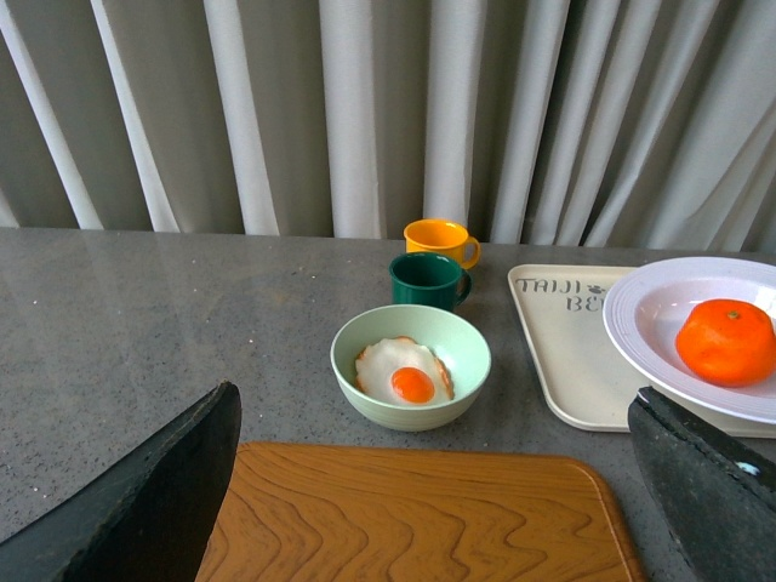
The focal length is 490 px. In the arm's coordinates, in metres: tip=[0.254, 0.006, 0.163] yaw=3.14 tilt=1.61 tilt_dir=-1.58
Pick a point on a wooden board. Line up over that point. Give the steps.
Wooden board: pixel (412, 515)
Where the gripper would land: below the image
Error right in the image ≈ 0.015 m
Error up in the image ≈ 0.131 m
Image right, in the arm's axes = (cos(yaw), sin(yaw)) = (cos(3.14), sin(3.14)) = (-1.000, 0.002)
Image up, in the arm's axes = (-sin(yaw), cos(yaw)) = (-0.002, -1.000)
Move = error right * image right + error up * image up = 0.015 * (-1.000, 0.002) + 0.131 * (-0.002, -1.000) = (-0.015, -0.131) m
Target = tip + move = (0.254, 0.006) + (-0.015, -0.131) = (0.239, -0.125) m
Length of the move = sqrt((-0.015)^2 + (-0.131)^2) = 0.132 m
Lined up before the move (within 0.02 m)? 0.132 >= 0.02, so no
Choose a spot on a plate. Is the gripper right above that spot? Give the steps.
Plate: pixel (643, 329)
Where the gripper would land: below the image
Error right in the image ≈ 0.251 m
Error up in the image ≈ 0.324 m
Image right, in the arm's axes = (cos(yaw), sin(yaw)) = (cos(3.14), sin(3.14)) = (-1.000, 0.002)
Image up, in the arm's axes = (-sin(yaw), cos(yaw)) = (-0.002, -1.000)
Move = error right * image right + error up * image up = 0.251 * (-1.000, 0.002) + 0.324 * (-0.002, -1.000) = (-0.252, -0.323) m
Target = tip + move = (0.254, 0.006) + (-0.252, -0.323) = (0.002, -0.317) m
Length of the move = sqrt((-0.252)^2 + (-0.323)^2) = 0.410 m
Lined up (within 0.02 m)? 0.410 >= 0.02, so no
